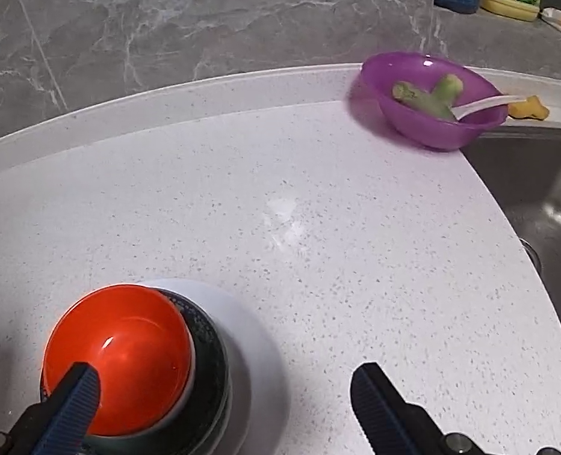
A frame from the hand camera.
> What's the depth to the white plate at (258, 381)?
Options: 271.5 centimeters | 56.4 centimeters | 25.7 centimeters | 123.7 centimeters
25.7 centimeters
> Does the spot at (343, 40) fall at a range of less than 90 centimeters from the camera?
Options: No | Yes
Yes
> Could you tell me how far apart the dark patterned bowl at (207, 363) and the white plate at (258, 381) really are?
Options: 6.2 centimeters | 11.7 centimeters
6.2 centimeters
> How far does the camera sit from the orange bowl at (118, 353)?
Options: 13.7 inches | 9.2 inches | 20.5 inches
9.2 inches
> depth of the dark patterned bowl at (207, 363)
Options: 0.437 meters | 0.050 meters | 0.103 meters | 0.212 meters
0.212 meters
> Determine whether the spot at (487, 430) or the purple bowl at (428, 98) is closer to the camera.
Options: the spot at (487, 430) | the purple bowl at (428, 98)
the spot at (487, 430)
